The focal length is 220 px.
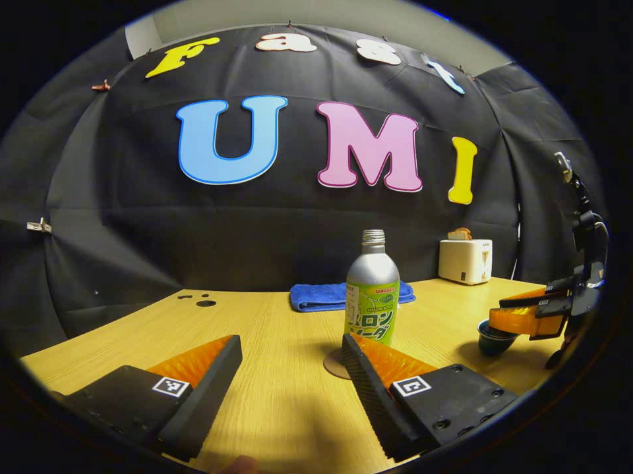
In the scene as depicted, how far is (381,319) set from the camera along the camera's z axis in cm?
20.8

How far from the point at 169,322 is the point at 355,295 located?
38.1 centimetres

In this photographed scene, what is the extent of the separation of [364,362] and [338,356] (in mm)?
188

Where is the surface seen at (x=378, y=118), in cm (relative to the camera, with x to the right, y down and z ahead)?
(21.0, -42.6, 55.6)

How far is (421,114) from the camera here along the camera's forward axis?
58.7cm

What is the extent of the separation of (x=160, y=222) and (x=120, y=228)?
6.19 inches

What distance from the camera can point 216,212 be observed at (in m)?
0.513

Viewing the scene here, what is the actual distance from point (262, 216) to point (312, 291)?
26.4cm

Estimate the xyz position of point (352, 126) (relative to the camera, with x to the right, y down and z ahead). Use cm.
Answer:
(11.6, -36.7, 53.8)

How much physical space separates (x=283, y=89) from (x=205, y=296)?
0.747 meters

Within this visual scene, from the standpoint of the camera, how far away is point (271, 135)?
19.66 inches

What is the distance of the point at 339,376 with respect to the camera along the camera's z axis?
20.5 centimetres

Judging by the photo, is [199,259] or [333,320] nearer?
[333,320]

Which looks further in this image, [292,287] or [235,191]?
[292,287]

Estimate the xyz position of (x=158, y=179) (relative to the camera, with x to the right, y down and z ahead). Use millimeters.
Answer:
(-437, -191, 450)

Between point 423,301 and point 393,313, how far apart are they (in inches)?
13.69

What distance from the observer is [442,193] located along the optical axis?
65.2cm

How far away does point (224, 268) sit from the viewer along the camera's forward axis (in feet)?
1.808

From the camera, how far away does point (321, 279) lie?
61.4 cm

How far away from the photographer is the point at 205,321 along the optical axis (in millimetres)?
359

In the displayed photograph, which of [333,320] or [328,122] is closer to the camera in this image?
[333,320]
